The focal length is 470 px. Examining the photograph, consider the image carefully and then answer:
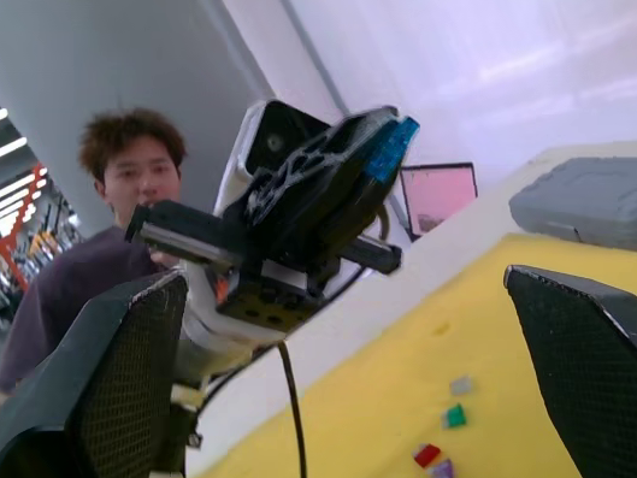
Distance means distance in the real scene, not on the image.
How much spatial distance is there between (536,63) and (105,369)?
102.9cm

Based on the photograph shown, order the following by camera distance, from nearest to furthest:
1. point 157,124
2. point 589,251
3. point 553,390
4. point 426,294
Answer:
point 553,390
point 589,251
point 426,294
point 157,124

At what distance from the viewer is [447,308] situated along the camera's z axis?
54.2 centimetres

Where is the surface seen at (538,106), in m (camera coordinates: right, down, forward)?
(0.445, -0.267, 0.962)

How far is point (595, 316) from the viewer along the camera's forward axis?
0.244 feet

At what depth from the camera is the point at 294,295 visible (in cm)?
18.3

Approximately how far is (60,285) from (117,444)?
3.025ft

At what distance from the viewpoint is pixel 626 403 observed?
0.224 feet

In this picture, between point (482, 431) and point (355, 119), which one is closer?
point (355, 119)

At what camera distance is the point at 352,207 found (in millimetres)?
159

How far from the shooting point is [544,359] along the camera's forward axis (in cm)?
9.1

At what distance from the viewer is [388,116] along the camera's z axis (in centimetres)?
13.7

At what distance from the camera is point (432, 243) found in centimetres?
76.5

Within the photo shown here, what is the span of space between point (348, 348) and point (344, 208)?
454 millimetres

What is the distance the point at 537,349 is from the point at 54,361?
0.085 m

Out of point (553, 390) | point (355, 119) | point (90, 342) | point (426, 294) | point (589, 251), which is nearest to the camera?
point (90, 342)

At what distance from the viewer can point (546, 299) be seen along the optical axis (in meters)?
0.089

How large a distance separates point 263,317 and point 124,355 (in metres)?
0.127

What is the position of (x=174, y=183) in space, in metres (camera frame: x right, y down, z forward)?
(-0.282, -0.108, 0.925)

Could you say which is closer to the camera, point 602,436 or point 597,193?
point 602,436

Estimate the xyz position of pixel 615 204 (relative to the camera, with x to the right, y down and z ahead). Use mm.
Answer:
(323, -38, 518)

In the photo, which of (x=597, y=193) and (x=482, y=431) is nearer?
(x=482, y=431)

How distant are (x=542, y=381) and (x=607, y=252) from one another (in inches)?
18.24
